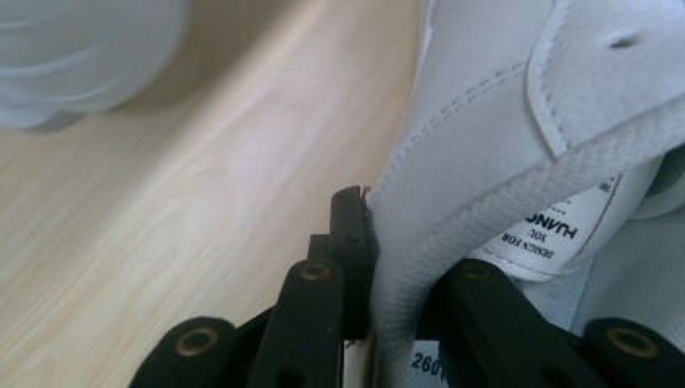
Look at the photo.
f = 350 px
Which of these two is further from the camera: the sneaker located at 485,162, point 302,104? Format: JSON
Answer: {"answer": "point 302,104"}
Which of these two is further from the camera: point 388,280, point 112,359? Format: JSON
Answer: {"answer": "point 112,359"}
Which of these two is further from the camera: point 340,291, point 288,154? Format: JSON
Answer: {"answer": "point 288,154"}
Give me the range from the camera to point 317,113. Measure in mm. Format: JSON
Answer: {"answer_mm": 173}
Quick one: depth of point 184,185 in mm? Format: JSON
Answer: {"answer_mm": 170}
